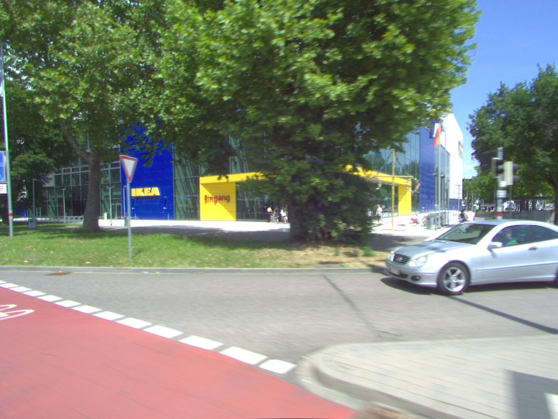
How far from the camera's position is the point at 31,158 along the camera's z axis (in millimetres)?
44073

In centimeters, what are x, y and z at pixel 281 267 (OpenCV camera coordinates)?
(9, 151, 919)

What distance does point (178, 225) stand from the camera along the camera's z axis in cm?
3595

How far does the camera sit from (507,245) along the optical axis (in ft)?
21.3

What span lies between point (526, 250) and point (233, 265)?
678 centimetres

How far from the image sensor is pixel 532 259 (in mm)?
6647

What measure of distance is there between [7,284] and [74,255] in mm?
3192

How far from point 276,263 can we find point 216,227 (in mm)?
22437

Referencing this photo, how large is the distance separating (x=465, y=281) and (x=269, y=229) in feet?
73.8

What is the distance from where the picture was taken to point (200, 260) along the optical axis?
10019mm

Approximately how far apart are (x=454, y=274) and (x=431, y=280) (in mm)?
474

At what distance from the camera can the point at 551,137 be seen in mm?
21289

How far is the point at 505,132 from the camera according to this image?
23561 millimetres

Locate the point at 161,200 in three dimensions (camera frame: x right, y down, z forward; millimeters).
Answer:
(-15414, -1159, 45750)

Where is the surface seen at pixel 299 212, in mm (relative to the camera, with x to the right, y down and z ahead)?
(780, 96, 12686)

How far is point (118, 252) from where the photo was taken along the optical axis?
11.4m

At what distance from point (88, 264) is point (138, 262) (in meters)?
1.34

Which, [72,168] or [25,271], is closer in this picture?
[25,271]

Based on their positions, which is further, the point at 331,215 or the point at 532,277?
the point at 331,215

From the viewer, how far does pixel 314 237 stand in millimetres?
12932

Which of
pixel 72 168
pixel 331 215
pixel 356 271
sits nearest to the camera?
pixel 356 271

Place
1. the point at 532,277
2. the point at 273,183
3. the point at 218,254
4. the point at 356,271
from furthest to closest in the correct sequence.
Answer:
the point at 273,183 > the point at 218,254 > the point at 356,271 > the point at 532,277
